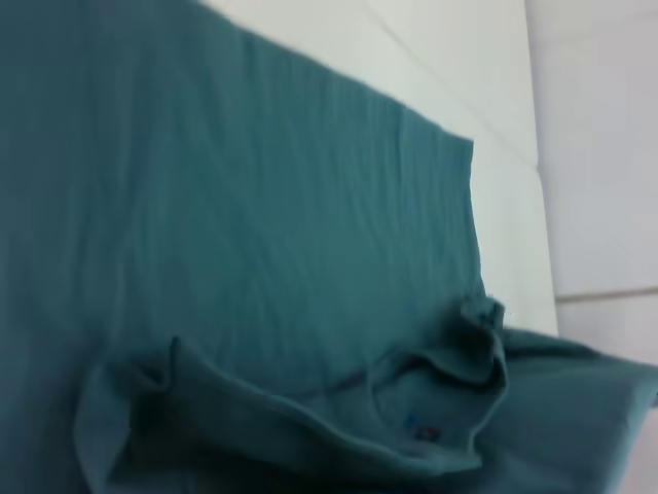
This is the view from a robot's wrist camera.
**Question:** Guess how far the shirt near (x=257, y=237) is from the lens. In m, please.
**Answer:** The depth is 0.353 metres.

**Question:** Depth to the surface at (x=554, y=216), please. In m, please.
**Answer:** Close to 0.916 metres.

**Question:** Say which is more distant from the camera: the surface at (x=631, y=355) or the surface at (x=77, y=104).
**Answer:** The surface at (x=631, y=355), I'd say.

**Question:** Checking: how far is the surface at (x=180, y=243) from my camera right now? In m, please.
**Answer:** Around 0.304 metres.

